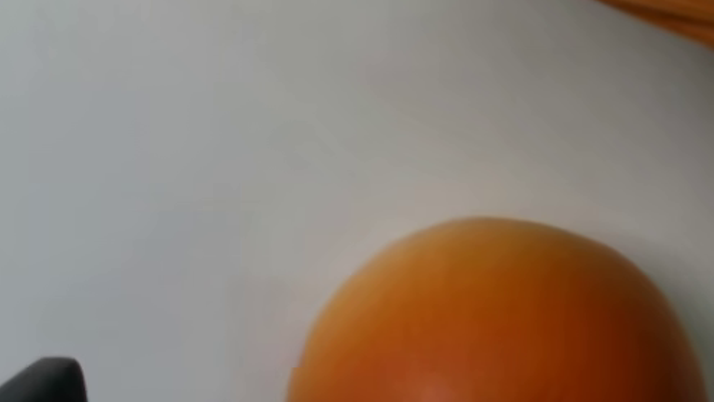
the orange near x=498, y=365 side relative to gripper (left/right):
Right.
